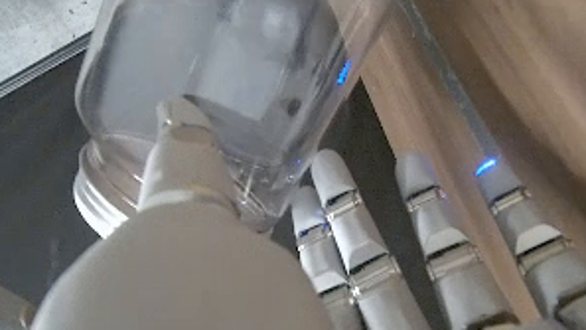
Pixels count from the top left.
How much further from the camera does the surface at x=66, y=161 appear to be than the surface at x=277, y=133? about 61.3 centimeters
Quick one: depth of the surface at x=46, y=95? about 90.5 centimeters
In three-dimensional space, how far apart are the surface at x=46, y=95 and the surface at x=277, y=133? about 89.3 centimeters
Measure how far the surface at x=26, y=72 and the surface at x=66, y=161 are from each other. about 33.7 centimeters
